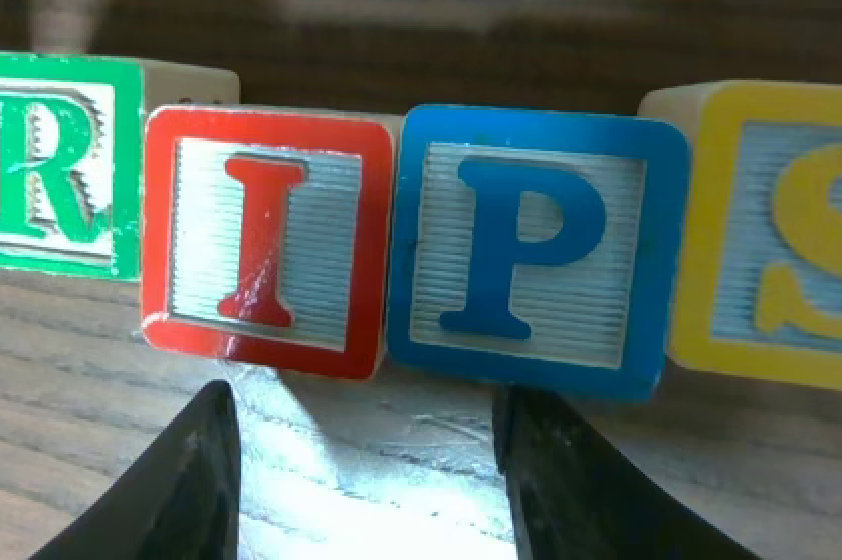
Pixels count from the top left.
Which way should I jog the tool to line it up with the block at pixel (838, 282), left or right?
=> right
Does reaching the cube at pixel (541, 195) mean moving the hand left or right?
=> right
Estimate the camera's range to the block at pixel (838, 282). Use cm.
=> about 6.4 cm
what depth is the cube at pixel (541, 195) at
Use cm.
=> about 6.8 cm
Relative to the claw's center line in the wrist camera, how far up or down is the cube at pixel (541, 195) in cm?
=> up: 4.3 cm
